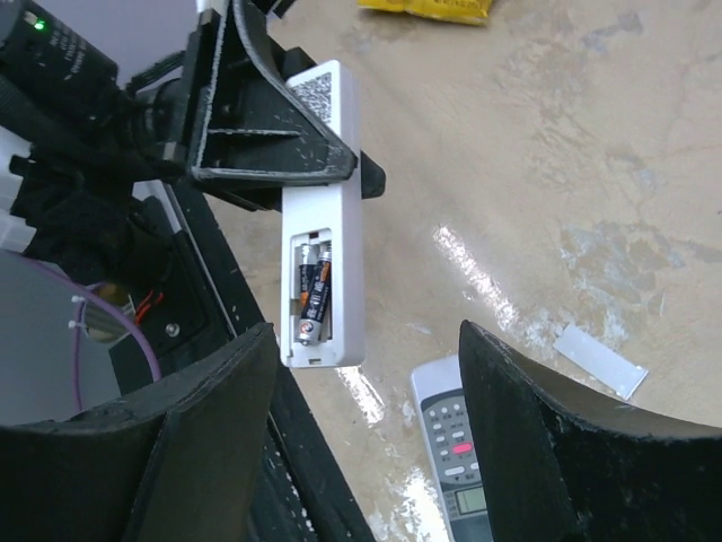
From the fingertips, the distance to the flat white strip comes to 25 centimeters.
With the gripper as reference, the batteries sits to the left.
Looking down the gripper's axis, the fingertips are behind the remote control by 7 centimeters.
